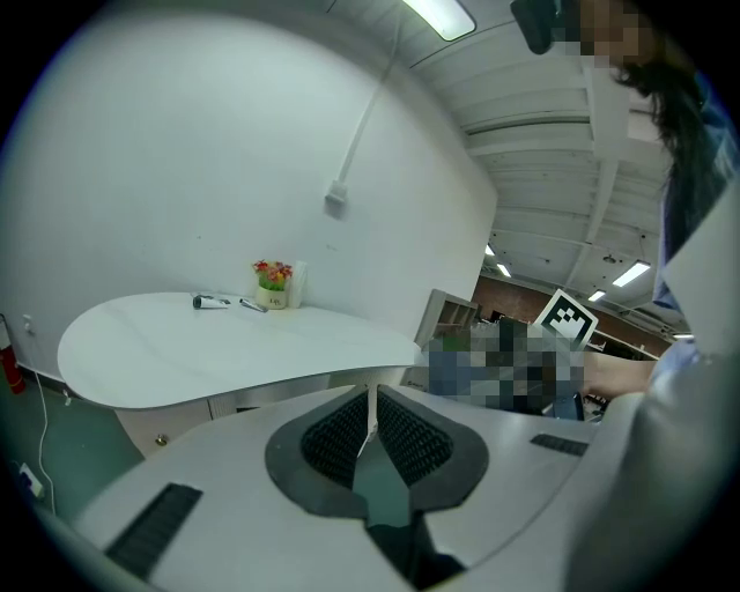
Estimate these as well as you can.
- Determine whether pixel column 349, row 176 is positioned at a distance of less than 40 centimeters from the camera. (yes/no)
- no
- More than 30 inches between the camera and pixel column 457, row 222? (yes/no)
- yes
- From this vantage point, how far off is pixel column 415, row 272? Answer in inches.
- approximately 49.2 inches
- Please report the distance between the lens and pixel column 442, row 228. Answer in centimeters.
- approximately 129.0 centimeters
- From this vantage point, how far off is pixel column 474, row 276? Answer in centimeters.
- approximately 186.7 centimeters
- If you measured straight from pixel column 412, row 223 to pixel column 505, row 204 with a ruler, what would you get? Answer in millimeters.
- approximately 1965 millimeters
